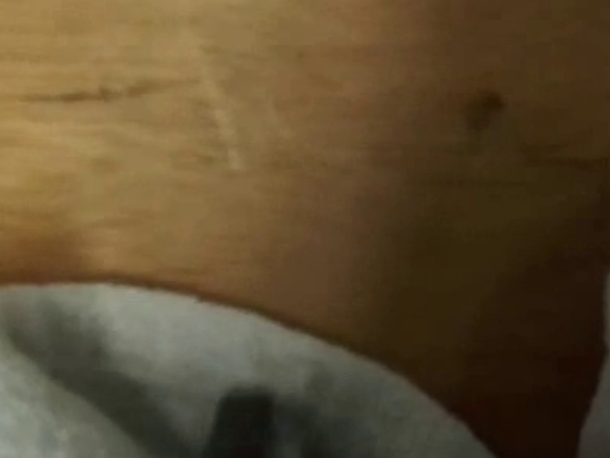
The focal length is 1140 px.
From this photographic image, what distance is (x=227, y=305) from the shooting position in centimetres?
16.0

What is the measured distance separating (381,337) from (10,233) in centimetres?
5.3

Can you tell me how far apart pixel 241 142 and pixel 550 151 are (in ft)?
0.138

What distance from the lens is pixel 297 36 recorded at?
15.2cm

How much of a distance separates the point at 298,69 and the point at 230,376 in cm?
4.3

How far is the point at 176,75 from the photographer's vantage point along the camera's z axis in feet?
0.504

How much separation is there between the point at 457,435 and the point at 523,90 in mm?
49

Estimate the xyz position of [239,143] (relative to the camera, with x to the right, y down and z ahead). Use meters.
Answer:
(-0.009, -0.011, 0.155)

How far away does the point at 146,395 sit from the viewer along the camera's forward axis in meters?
0.160

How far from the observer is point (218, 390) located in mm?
159

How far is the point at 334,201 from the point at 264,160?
0.011 meters

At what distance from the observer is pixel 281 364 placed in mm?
158

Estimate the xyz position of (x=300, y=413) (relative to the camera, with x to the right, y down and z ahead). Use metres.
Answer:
(-0.001, 0.026, 0.159)

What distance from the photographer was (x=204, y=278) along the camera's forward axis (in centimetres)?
16.0

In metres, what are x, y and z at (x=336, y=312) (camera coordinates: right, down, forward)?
(0.004, 0.012, 0.160)

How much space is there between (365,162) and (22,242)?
0.049 metres

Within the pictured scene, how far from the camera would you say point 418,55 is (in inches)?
5.98

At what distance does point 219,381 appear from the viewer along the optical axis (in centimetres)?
15.9
